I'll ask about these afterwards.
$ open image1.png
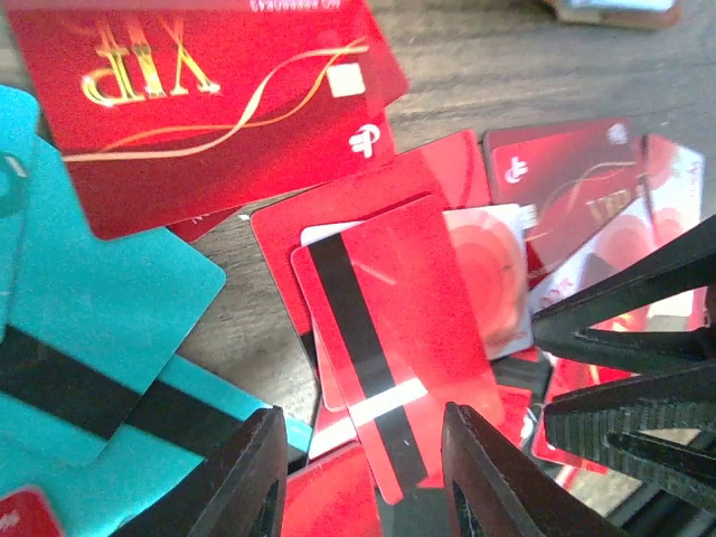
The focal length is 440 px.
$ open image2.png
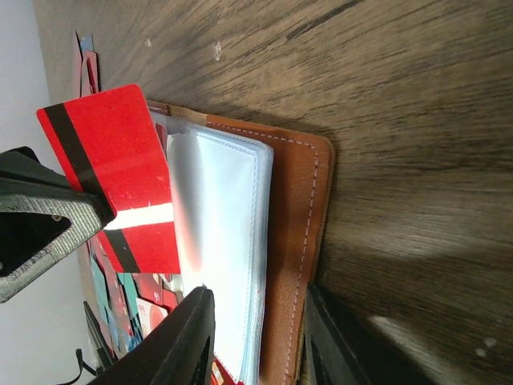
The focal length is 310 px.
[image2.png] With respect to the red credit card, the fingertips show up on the right side of the frame.
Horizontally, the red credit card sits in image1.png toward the left.
